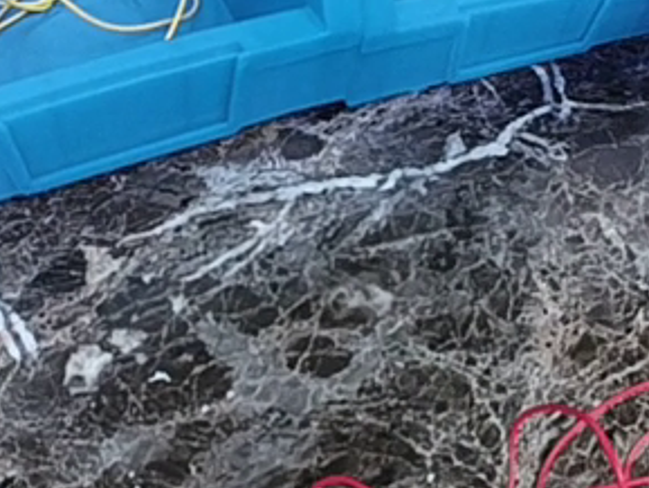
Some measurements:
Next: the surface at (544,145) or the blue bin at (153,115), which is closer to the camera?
The blue bin at (153,115)

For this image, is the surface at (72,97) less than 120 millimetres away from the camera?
No

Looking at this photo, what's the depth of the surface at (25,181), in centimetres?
~22 centimetres

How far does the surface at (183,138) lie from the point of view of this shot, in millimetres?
~235 millimetres

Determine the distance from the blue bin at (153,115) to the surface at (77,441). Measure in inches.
~4 inches

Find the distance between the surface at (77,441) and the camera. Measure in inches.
~8 inches

